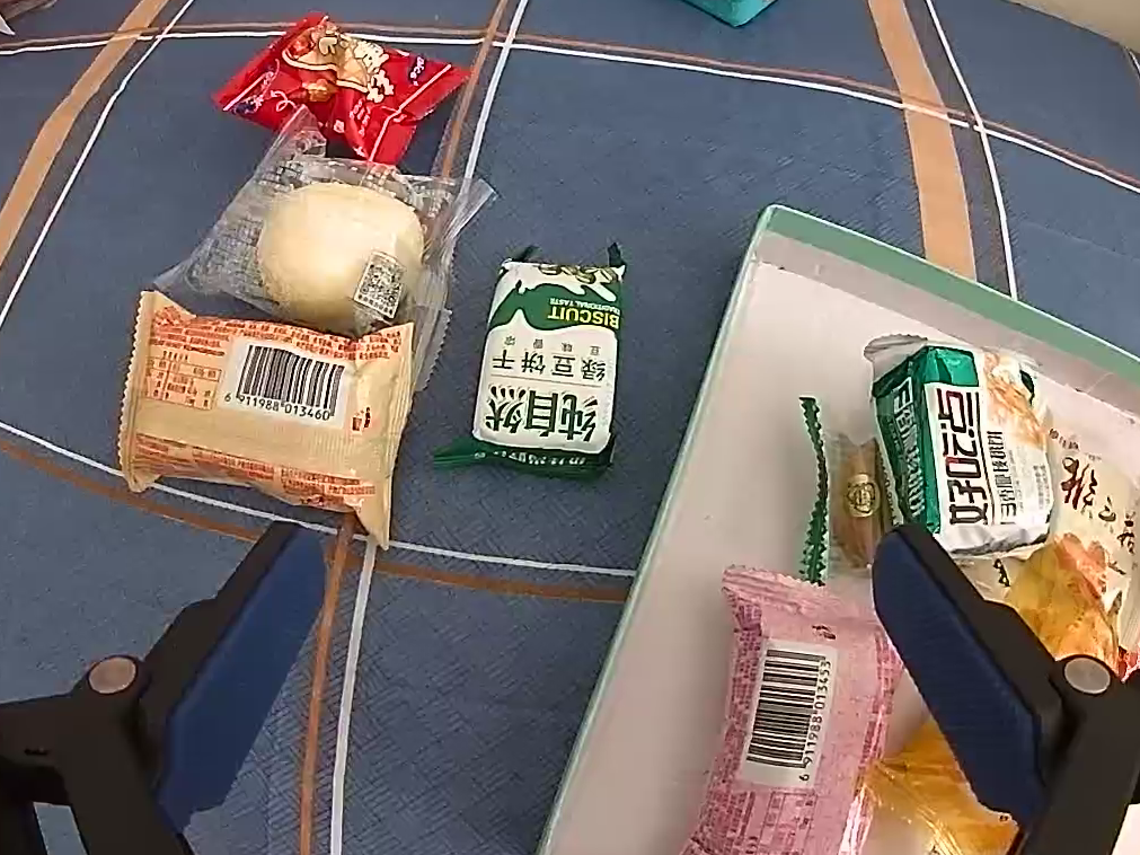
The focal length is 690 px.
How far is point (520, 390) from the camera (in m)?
0.202
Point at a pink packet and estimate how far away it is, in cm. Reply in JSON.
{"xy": [775, 846], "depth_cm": 13.7}
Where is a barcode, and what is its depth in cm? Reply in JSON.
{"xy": [280, 378], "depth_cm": 18.2}
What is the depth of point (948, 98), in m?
0.311
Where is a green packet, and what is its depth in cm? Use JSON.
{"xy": [542, 414], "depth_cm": 20.0}
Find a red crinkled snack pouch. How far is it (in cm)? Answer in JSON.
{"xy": [368, 93], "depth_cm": 24.2}
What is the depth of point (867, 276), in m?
0.245
